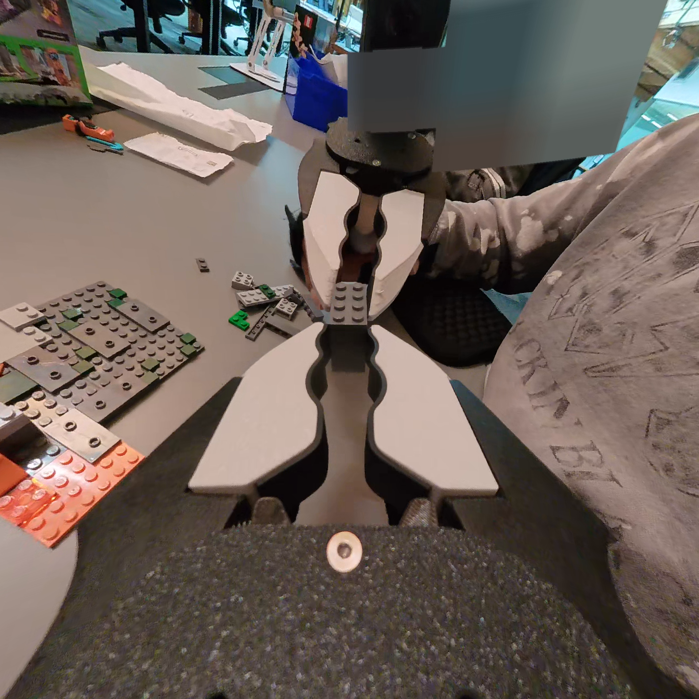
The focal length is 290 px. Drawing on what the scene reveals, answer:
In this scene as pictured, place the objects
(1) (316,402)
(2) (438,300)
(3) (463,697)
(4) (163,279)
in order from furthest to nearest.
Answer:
(2) (438,300) > (4) (163,279) > (1) (316,402) > (3) (463,697)

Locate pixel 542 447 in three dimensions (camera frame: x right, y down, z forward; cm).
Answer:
(14.6, 7.4, 22.2)

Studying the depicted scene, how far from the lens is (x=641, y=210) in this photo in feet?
0.790

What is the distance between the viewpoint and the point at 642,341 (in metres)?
0.200

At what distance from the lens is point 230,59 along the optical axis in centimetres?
92.9

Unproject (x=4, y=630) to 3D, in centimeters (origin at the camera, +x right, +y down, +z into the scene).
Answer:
(-13.5, 11.0, 11.5)

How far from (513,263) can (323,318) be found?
0.260 meters

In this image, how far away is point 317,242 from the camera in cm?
16.0

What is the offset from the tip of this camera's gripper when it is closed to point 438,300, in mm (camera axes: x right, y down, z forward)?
(113, -52, 224)

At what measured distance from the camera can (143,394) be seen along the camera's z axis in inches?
7.45

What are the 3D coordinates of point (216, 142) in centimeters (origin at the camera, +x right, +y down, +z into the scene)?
(-20.1, -31.3, 44.3)

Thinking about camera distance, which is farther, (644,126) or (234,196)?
(644,126)

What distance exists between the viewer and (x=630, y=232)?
24.3cm

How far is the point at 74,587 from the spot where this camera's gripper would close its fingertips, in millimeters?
116

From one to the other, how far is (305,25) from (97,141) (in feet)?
2.590

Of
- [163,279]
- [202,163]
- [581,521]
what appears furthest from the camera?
[202,163]

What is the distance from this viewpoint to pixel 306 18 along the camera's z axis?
0.781 meters

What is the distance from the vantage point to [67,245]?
24.0 centimetres

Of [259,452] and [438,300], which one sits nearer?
[259,452]

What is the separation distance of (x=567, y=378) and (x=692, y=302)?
0.280 ft

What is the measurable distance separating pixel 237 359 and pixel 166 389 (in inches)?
2.07

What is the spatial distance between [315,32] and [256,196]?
0.757 meters

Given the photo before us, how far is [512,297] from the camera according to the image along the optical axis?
1.568ft

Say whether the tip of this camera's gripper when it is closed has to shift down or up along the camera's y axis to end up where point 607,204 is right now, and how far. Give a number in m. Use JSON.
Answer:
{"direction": "up", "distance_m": 0.125}

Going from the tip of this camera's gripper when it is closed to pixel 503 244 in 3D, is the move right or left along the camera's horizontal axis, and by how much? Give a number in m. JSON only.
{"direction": "right", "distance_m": 0.195}

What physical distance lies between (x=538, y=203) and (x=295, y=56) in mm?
900
